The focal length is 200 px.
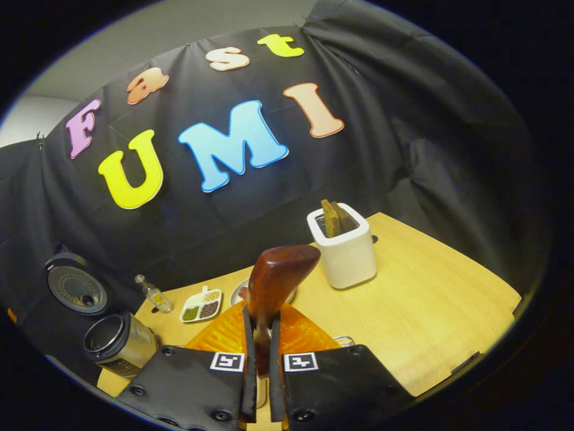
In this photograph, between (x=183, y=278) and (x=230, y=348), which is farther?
(x=183, y=278)

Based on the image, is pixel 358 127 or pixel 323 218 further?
pixel 358 127

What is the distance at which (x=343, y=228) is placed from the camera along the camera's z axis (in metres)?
0.39

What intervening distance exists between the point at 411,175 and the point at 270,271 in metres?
0.87

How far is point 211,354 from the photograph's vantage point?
5.8cm

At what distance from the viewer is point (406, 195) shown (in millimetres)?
722

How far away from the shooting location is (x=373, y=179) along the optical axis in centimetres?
74.5

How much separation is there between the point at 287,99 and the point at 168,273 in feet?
3.21

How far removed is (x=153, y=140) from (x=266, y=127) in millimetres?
449

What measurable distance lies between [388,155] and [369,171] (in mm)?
127

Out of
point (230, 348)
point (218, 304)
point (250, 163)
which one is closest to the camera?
point (230, 348)

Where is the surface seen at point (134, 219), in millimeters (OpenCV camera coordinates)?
(-615, 14, 597)

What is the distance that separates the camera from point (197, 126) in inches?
23.14

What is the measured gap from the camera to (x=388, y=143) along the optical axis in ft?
2.24

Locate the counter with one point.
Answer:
[434, 299]

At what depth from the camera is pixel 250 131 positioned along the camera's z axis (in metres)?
0.63

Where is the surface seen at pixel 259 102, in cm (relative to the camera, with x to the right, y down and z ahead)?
(-8.9, -49.7, 61.5)

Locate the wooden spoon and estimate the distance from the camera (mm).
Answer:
[274,282], 86 mm

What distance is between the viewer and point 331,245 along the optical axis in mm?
374

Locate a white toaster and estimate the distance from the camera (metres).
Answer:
[344, 244], 0.369 metres
